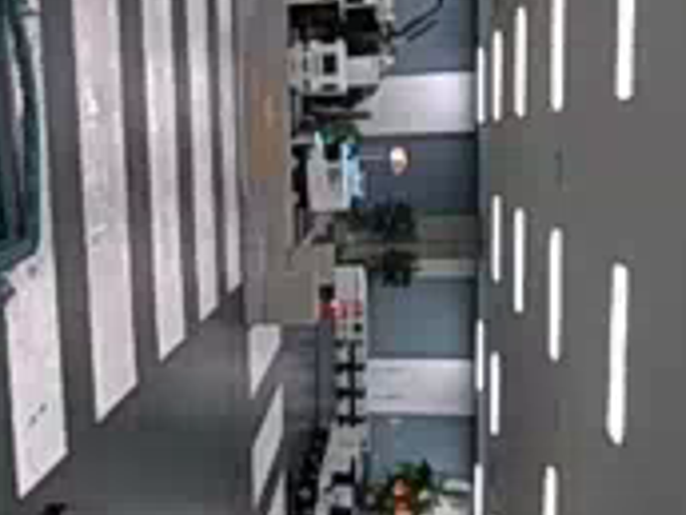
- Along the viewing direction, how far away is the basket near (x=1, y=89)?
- About 48.0 centimeters
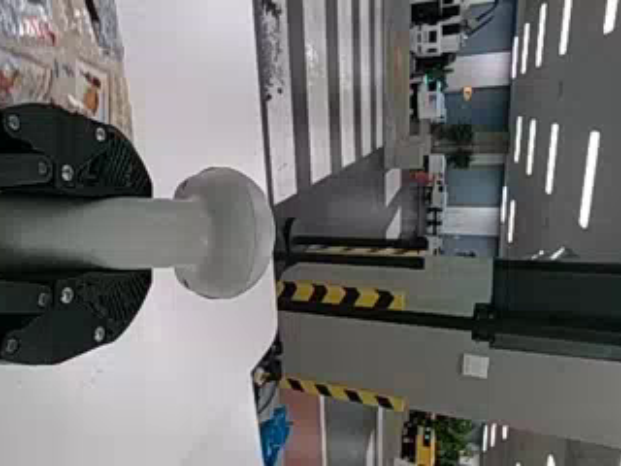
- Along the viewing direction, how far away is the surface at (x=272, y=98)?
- About 250.1 centimeters
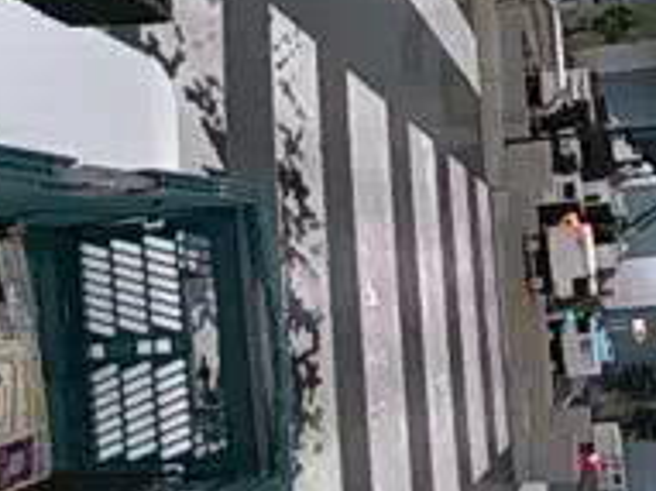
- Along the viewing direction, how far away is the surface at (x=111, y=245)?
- About 57.0 centimeters
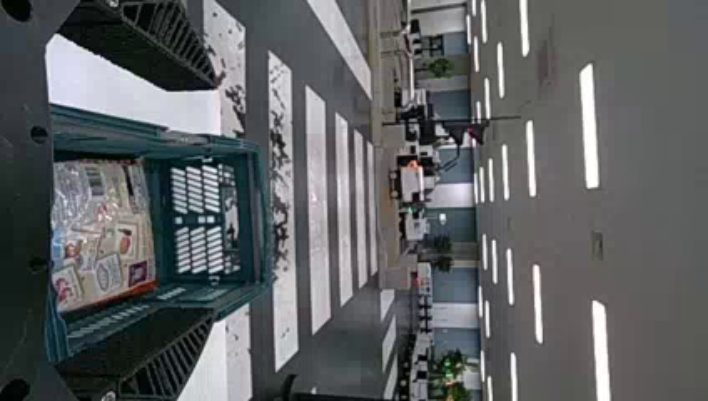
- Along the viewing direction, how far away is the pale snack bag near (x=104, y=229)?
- About 38.4 centimeters
